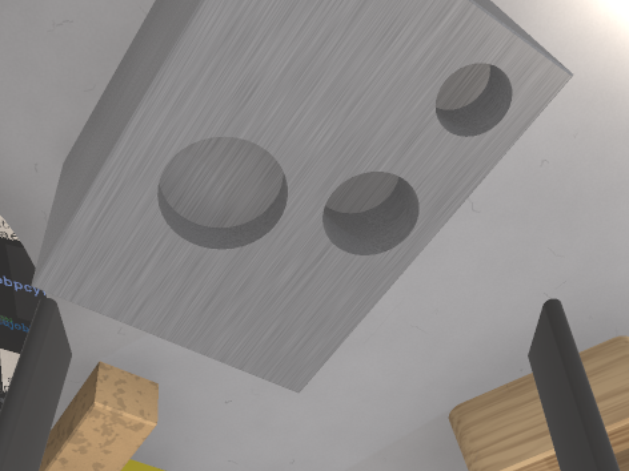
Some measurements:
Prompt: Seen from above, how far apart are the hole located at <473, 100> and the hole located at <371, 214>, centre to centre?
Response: 3.4 cm

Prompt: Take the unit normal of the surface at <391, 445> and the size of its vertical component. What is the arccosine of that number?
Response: 0 degrees

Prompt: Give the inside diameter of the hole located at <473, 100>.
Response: 1.7 cm

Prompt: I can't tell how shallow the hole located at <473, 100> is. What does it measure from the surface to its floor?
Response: 1.4 cm

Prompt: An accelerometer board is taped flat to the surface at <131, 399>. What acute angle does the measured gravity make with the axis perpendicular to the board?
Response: 90 degrees

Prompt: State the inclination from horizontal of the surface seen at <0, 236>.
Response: 24 degrees

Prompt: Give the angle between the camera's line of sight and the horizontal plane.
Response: 56 degrees

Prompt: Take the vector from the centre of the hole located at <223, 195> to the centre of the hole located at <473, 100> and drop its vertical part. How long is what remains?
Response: 5.8 cm

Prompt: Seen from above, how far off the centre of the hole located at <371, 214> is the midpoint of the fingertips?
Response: 2.2 cm

